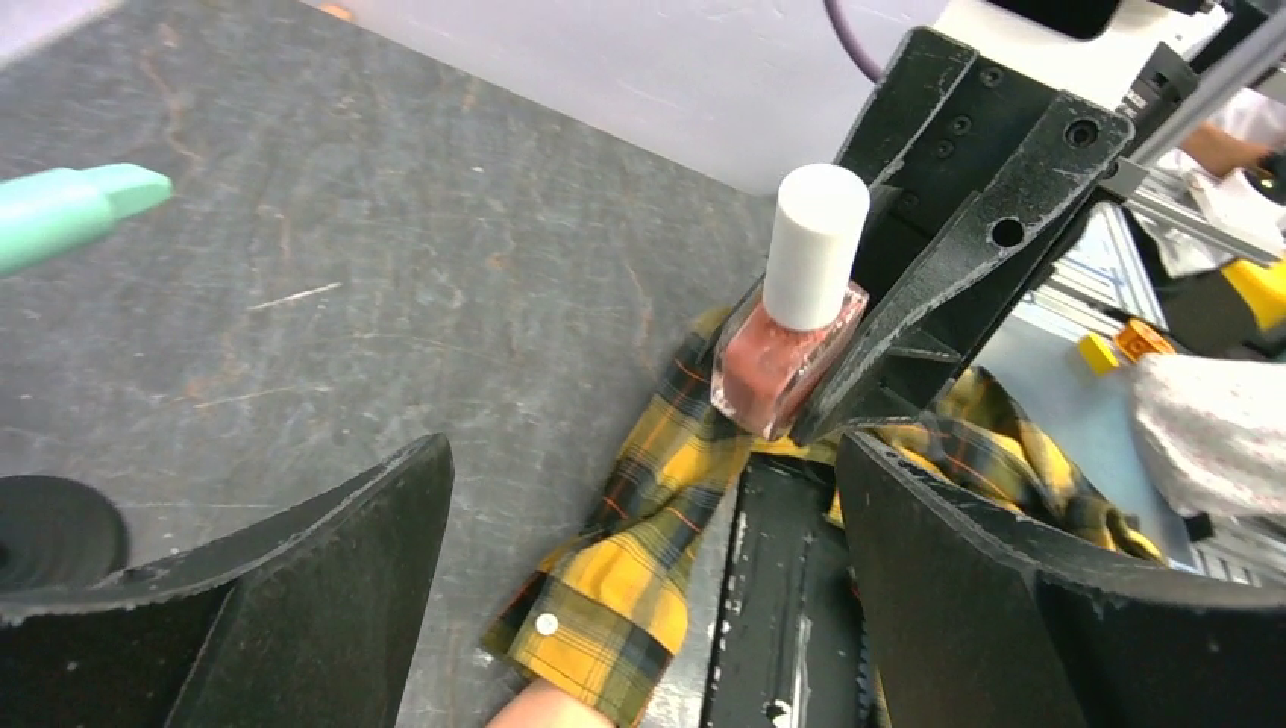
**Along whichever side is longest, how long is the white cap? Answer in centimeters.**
I make the white cap about 3.3cm.

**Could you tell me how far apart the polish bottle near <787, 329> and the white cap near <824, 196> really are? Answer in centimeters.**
~3.3cm

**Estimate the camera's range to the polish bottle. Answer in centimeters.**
It's 13.8cm away.

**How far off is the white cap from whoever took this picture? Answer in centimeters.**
About 11.2cm.

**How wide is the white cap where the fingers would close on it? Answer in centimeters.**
1.6cm, roughly.

